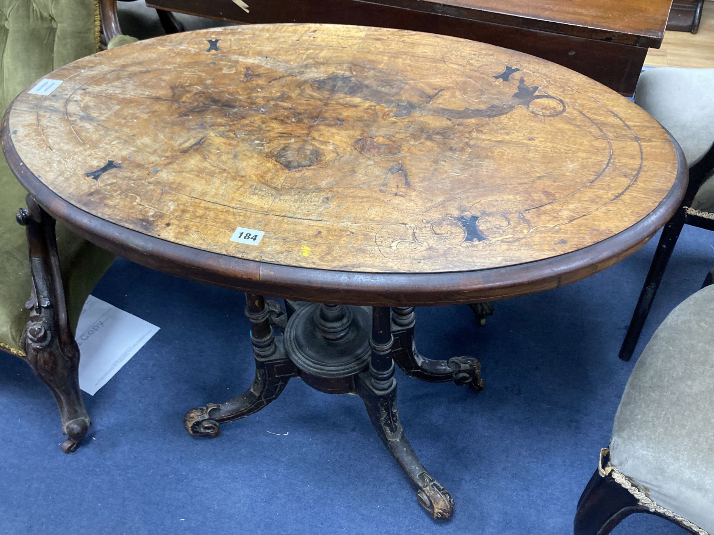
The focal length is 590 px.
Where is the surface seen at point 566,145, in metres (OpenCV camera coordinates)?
(0.39, -0.23, 1.10)

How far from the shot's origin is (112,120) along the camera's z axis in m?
1.14

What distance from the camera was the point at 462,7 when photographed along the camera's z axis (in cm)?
176

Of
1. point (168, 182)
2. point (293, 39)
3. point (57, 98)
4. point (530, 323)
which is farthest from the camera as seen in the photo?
point (530, 323)

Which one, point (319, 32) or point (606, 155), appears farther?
point (319, 32)

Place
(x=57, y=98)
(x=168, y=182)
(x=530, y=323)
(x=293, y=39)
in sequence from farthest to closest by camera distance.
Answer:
(x=530, y=323) > (x=293, y=39) > (x=57, y=98) > (x=168, y=182)

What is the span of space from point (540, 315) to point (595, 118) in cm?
88

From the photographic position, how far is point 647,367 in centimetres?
103

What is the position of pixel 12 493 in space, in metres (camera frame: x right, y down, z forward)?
(-0.86, 0.56, 1.46)

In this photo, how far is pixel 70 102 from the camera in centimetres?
119

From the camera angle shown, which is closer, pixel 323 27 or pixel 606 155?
pixel 606 155

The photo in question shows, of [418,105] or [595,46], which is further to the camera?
[595,46]

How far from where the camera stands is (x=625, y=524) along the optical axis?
1.40m

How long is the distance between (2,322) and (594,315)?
1688mm

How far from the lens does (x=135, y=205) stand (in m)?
0.93

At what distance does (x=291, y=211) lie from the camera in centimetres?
93

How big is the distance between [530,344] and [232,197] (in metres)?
1.19

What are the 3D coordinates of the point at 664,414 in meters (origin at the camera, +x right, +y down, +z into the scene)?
(0.49, 0.24, 0.95)

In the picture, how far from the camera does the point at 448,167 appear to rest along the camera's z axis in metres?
1.05

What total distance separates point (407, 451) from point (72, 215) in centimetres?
95

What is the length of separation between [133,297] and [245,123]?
1032mm

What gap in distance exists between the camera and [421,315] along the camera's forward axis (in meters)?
1.93

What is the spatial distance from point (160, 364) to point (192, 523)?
1.71ft
